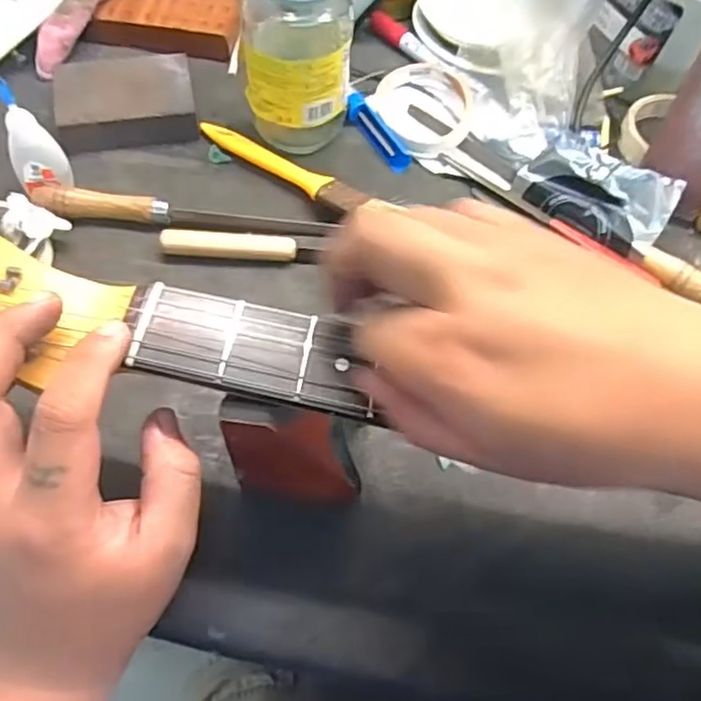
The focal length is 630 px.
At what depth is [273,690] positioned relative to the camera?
479 mm

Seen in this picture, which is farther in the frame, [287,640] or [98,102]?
[98,102]

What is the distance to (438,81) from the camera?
1.678 ft

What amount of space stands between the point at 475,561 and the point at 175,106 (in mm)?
390

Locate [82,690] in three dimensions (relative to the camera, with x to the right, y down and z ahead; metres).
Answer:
(-0.113, 0.144, 0.265)

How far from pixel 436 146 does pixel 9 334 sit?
1.134 feet

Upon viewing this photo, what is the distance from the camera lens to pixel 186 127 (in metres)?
0.47

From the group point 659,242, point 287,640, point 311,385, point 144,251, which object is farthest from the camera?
point 659,242

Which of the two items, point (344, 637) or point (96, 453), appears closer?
point (96, 453)

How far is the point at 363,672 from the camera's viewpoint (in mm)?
318

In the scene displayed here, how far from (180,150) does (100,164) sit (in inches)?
2.28

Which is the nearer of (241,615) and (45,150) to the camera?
(241,615)

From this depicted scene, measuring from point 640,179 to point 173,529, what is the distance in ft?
1.24

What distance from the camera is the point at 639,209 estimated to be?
43.8 centimetres

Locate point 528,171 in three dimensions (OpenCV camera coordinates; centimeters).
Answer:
(13.2, -13.2, 46.2)

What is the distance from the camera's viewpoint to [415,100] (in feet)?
1.66

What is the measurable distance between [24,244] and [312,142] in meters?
0.22

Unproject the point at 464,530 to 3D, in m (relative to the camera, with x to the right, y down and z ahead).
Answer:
(0.067, 0.105, 0.365)

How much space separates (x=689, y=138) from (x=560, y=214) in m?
0.10

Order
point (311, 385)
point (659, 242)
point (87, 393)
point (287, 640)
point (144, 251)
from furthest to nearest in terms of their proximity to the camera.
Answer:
point (659, 242) > point (144, 251) > point (287, 640) > point (311, 385) > point (87, 393)

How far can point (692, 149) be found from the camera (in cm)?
42.7

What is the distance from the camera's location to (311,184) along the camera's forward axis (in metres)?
0.44

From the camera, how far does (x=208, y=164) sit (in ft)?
1.54
